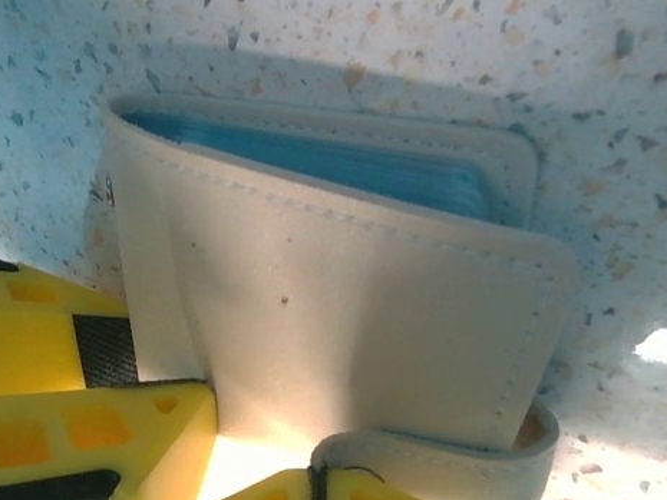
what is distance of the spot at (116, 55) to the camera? 10.4cm.
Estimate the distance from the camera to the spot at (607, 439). 9.3cm.
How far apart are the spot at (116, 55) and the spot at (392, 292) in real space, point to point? 6.8cm.
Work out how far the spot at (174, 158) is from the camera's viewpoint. 8.7cm.
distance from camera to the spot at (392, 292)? 7.9cm.
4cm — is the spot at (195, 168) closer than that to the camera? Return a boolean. False
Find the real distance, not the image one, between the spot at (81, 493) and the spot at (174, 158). 5.0cm.
